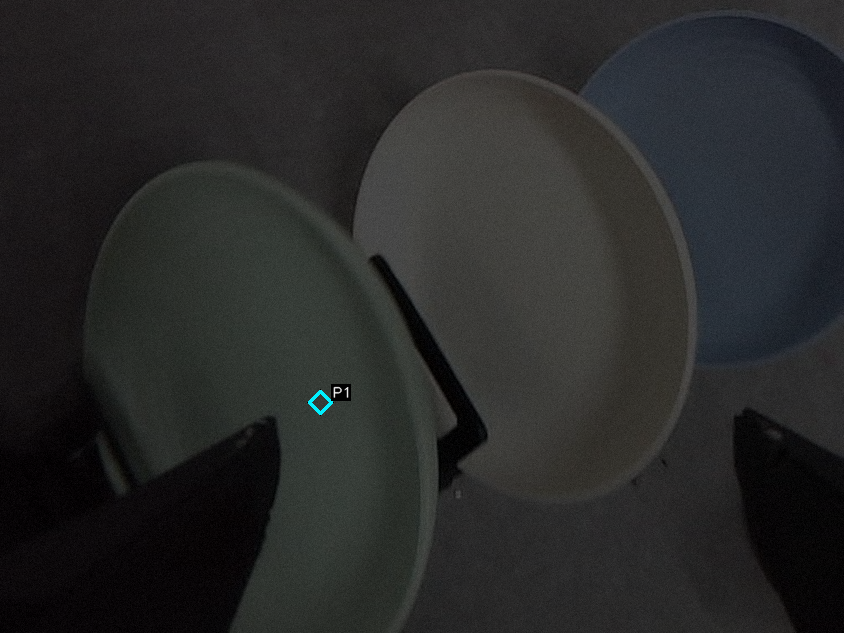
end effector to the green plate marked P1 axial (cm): 14.8
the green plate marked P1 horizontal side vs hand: left
